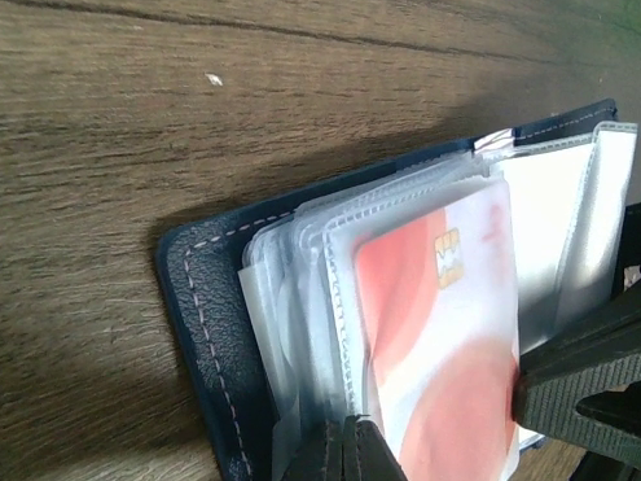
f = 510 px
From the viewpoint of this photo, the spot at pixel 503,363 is 0.13 m away.
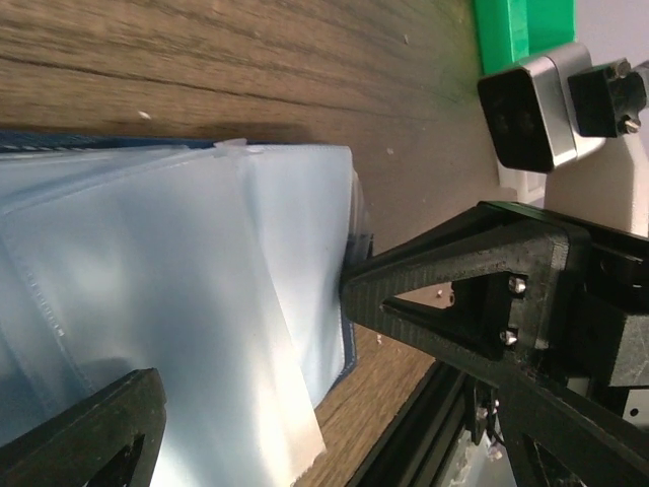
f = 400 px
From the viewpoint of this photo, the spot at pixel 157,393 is 0.09 m away.
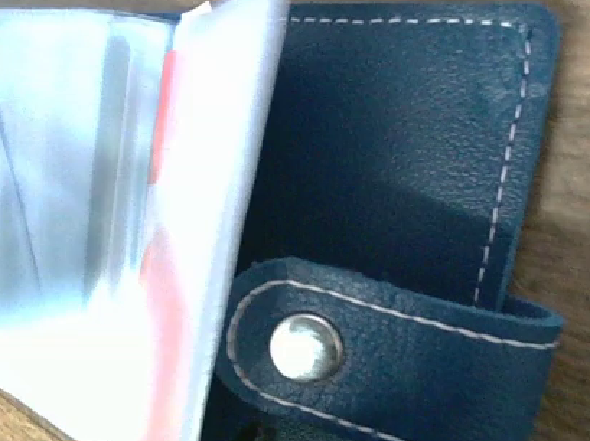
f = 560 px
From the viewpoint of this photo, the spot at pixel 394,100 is 0.08 m away.
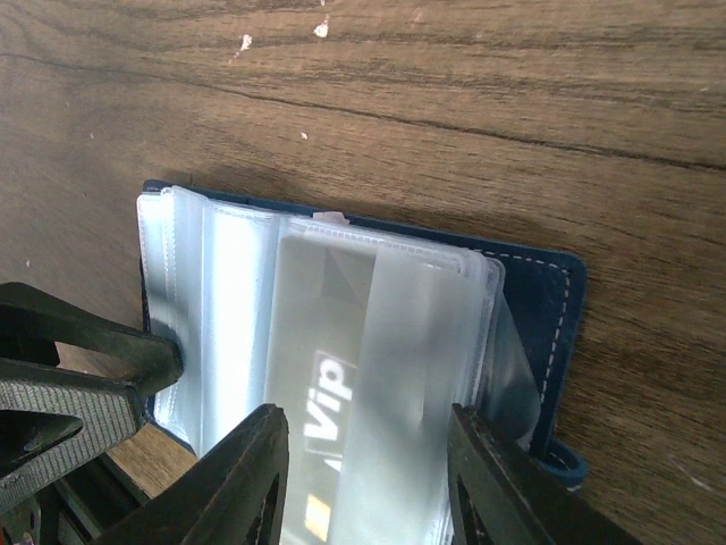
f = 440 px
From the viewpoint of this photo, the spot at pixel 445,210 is 0.11 m away.
